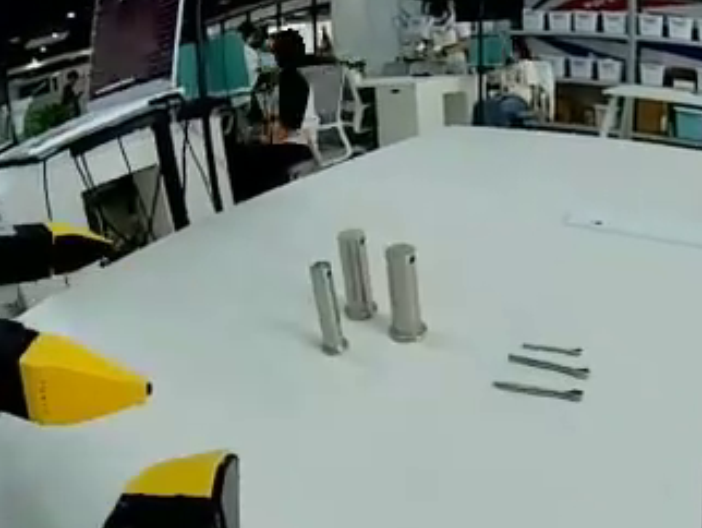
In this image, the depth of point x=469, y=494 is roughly 188 millimetres.
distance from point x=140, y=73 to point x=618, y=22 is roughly 5184 millimetres
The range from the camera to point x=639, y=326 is 279 millimetres.
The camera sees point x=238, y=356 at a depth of 314 millimetres.
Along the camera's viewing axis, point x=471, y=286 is 363 millimetres out.
